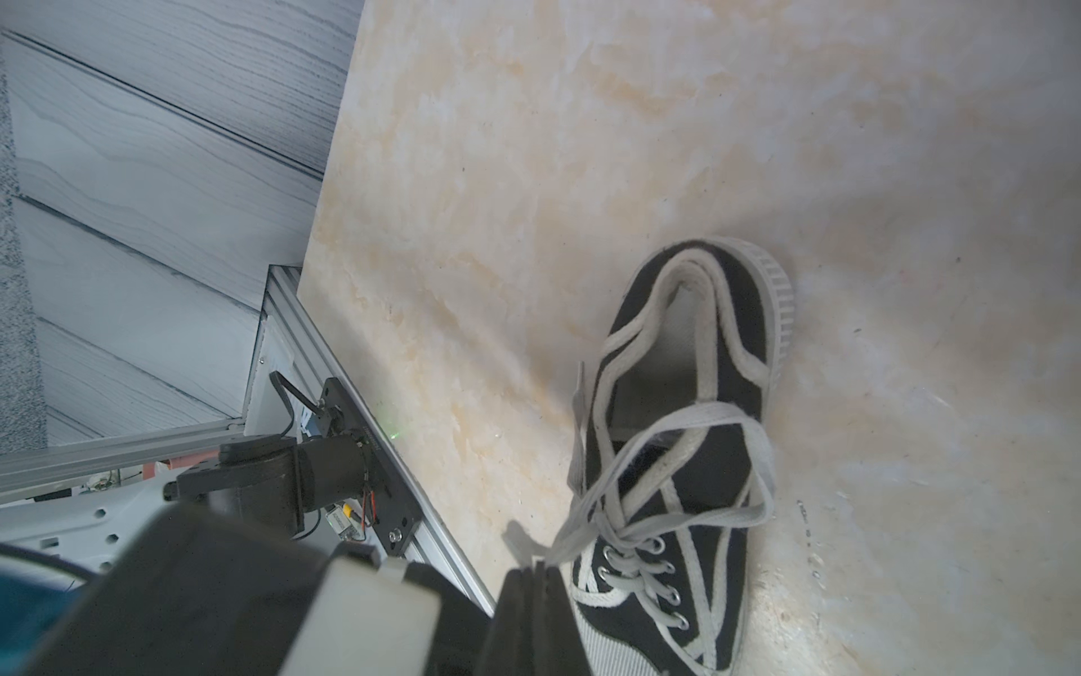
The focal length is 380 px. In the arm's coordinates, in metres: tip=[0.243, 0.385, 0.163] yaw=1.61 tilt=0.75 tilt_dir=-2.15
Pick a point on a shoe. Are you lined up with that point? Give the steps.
Shoe: pixel (673, 454)
Spot straight below the gripper: (642, 488)
Error right in the image ≈ 0.012 m
Error up in the image ≈ 0.015 m
Image right, in the arm's axes = (cos(yaw), sin(yaw)) = (cos(1.61), sin(1.61)) = (-0.039, 0.999)
Image up, in the arm's axes = (-sin(yaw), cos(yaw)) = (-0.999, -0.039)
Move = error right * image right + error up * image up = 0.012 * (-0.039, 0.999) + 0.015 * (-0.999, -0.039) = (-0.015, 0.011) m
Goal = tip + move = (0.243, 0.385) + (-0.015, 0.011) = (0.228, 0.396) m
Length of the move = sqrt((-0.015)^2 + 0.011^2) = 0.019 m
Lined up (within 0.02 m)? 0.019 < 0.02, so yes
